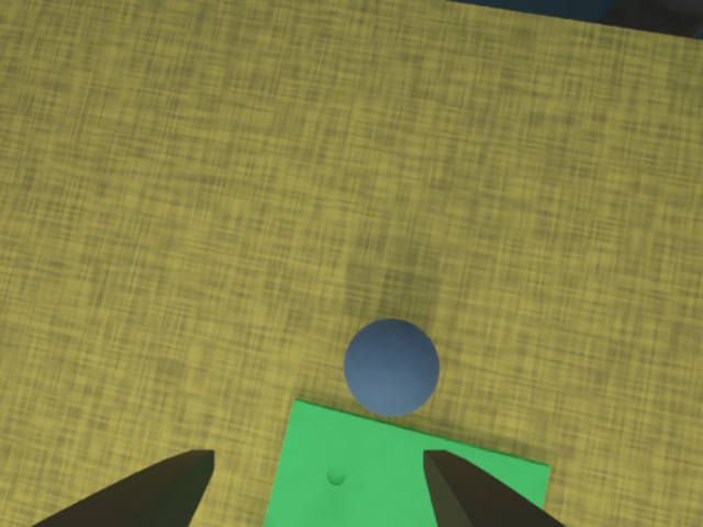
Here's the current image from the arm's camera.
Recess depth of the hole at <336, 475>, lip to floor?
0.3 cm
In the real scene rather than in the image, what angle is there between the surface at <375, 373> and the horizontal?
20 degrees
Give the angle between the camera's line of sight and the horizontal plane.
83 degrees
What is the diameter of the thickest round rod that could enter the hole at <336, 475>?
1.4 cm
